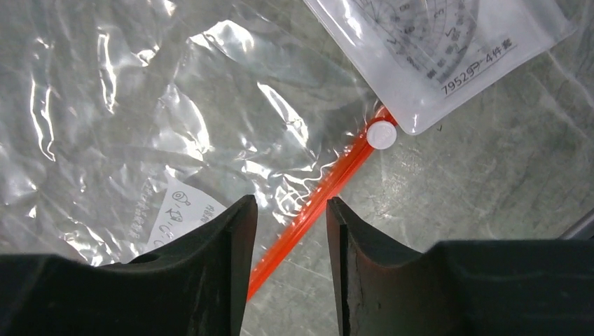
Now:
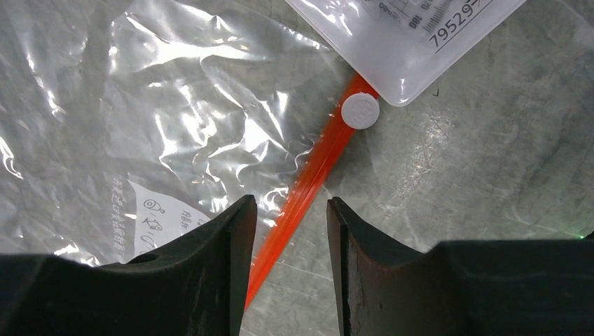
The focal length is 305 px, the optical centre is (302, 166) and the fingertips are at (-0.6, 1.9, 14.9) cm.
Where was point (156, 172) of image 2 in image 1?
[193, 167]
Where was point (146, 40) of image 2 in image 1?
[214, 56]
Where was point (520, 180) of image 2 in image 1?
[495, 203]
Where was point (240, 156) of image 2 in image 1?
[271, 161]
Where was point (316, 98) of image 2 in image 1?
[347, 121]
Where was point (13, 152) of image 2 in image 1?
[54, 136]
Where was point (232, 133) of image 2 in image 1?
[270, 141]
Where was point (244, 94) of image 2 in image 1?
[288, 110]
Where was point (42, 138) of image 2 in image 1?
[87, 125]
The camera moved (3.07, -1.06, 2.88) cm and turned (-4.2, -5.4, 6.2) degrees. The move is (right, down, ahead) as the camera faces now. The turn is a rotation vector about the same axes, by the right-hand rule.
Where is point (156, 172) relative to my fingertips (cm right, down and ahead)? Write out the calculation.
Match in image 1: (193, 167)
Lens distortion: small
Corrected for the turn = (193, 167) rotated by (4.2, 5.4, -6.2) degrees = (224, 155)
Disparity in x = 224 - 156 = 68 px
Pixels from centre = 224 - 302 = -78 px
Depth = (focal length * move right - pixels from centre * move ahead) / disparity = (305 * 3.07 - (-78) * 2.88) / 68 = (936.35 - (-224.64)) / 68 = 1160.99 / 68 = 17.1 cm
Right of the camera = (x - centre x) * depth / focal length = (156 - 302) * 17.1 / 305 = -8.2 cm
Down from the camera = (y - centre y) * depth / focal length = (172 - 166) * 17.1 / 305 = 0.3 cm
Offset = (right, down, depth) - fingertips = (-8.2, 0.3, 17.1) - (-0.6, 1.9, 14.9) = (-7.6, -1.6, 2.2) cm
If I closed now, would that point be between the fingertips? no
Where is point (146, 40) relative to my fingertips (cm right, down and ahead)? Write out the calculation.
Match in image 1: (214, 56)
Lens distortion: small
Corrected for the turn = (214, 56) rotated by (4.2, 5.4, -6.2) degrees = (230, 42)
Disparity in x = 230 - 146 = 84 px
Pixels from centre = 230 - 302 = -72 px
Depth = (focal length * move right - pixels from centre * move ahead) / disparity = (305 * 3.07 - (-72) * 2.88) / 84 = (936.35 - (-207.36)) / 84 = 1143.71 / 84 = 13.6 cm
Right of the camera = (x - centre x) * depth / focal length = (146 - 302) * 13.6 / 305 = -7.0 cm
Down from the camera = (y - centre y) * depth / focal length = (40 - 166) * 13.6 / 305 = -5.6 cm
Offset = (right, down, depth) - fingertips = (-7.0, -5.6, 13.6) - (-0.6, 1.9, 14.9) = (-6.4, -7.5, -1.3) cm
If I closed now, would that point be between the fingertips? no
